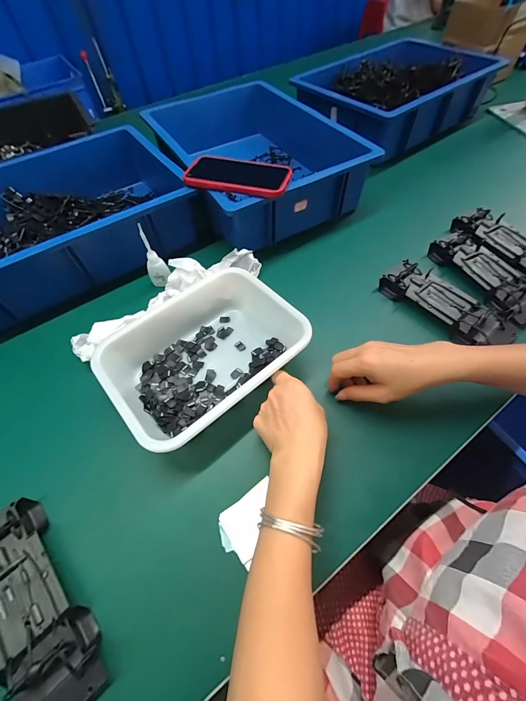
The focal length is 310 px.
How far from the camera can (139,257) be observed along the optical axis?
540 mm

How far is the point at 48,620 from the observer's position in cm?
28.2

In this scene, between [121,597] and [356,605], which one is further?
[356,605]

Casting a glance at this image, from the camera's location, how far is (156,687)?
26.8 cm

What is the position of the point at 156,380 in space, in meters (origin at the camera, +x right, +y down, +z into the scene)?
(-0.149, 0.042, 0.426)

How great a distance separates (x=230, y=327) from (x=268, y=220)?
0.655 feet

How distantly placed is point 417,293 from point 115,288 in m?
0.503

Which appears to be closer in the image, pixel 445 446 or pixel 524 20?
pixel 445 446

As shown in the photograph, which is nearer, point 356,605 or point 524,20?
point 356,605

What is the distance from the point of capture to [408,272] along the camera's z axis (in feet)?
1.630

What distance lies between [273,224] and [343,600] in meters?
0.562

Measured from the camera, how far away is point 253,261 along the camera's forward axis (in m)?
0.520

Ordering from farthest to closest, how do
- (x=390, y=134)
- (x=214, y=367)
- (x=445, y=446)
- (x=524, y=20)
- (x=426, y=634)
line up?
(x=524, y=20) > (x=390, y=134) > (x=214, y=367) > (x=445, y=446) > (x=426, y=634)

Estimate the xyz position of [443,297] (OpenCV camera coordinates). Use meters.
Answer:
(0.276, -0.081, 0.467)

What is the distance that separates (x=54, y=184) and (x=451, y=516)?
3.072 ft

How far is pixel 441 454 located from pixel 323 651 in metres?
0.267

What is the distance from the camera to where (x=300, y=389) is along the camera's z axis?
0.338 m

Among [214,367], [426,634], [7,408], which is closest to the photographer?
[426,634]

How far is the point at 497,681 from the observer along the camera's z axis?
169mm

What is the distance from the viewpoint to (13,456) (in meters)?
0.487

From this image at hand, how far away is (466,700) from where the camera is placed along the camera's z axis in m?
0.174

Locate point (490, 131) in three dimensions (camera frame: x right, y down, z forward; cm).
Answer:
(57.1, -55.0, 76.6)

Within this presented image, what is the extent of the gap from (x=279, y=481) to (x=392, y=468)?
0.161 meters
